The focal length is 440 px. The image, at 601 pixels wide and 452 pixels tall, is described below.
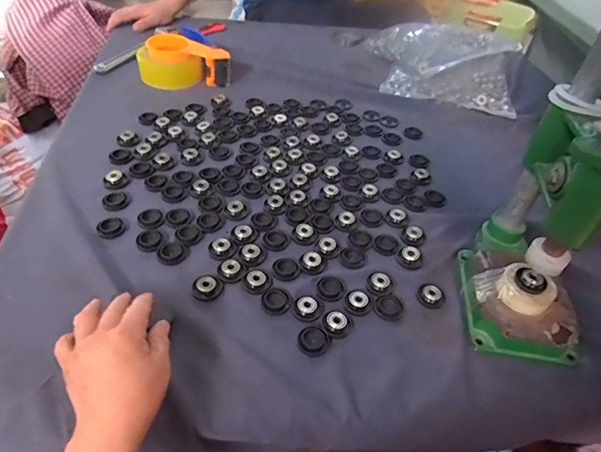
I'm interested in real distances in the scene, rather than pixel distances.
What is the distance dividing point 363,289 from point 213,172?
287 mm

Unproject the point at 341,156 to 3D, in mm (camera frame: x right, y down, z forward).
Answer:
(66, -111, 706)

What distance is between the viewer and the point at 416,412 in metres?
0.421

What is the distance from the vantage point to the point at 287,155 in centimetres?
69.1

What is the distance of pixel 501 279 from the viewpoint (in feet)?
1.618

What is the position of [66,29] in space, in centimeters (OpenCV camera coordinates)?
(-53.0, -44.4, 100.1)

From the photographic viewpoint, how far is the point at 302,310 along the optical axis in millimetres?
488

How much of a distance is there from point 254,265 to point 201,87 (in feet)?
1.488

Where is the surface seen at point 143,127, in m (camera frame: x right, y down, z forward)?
(-0.254, -0.160, 0.716)

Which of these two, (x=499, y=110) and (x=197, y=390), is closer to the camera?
(x=197, y=390)

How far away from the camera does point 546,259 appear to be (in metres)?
0.444

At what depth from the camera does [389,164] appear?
0.704 meters

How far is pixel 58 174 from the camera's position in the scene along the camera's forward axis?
0.619 meters

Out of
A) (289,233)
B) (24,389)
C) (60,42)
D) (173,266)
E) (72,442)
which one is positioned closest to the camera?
(72,442)

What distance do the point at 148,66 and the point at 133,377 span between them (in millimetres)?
630

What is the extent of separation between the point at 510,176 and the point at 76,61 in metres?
0.946

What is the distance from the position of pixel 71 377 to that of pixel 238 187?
0.333 meters

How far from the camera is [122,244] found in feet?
1.764

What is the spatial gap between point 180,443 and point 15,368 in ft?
0.566

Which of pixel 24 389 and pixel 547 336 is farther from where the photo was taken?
pixel 547 336

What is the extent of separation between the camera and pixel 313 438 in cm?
41.0

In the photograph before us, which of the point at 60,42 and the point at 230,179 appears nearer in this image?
the point at 230,179

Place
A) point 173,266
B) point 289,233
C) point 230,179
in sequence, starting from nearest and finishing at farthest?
point 173,266
point 289,233
point 230,179
